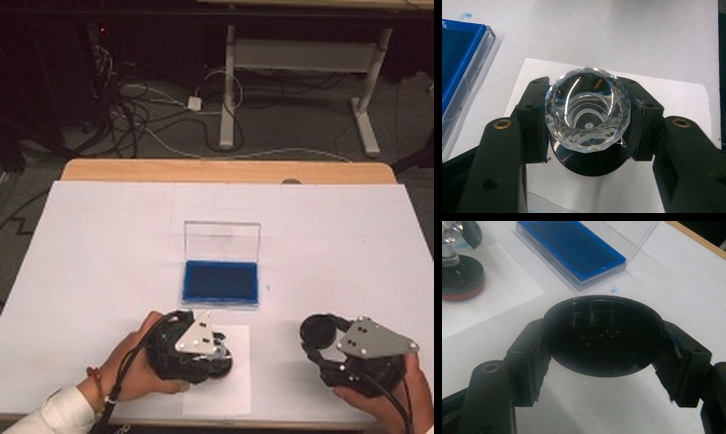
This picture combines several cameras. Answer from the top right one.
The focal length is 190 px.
(1) Distance between the small white paper sheet at (668, 97) and the spot at (510, 82) please
Solution: 12 centimeters
(2) Distance between the spot at (690, 36) and the spot at (612, 192) please
Solution: 13 centimeters
(3) Distance between the spot at (675, 48) and the spot at (487, 145) please
Solution: 15 centimeters
(4) Distance between the spot at (538, 57) and the spot at (613, 176) please
Solution: 11 centimeters
(5) Depth reading at the small white paper sheet at (668, 97)?
Solution: 14 centimeters
(6) Let me know the depth of the spot at (538, 57).
Solution: 16 centimeters
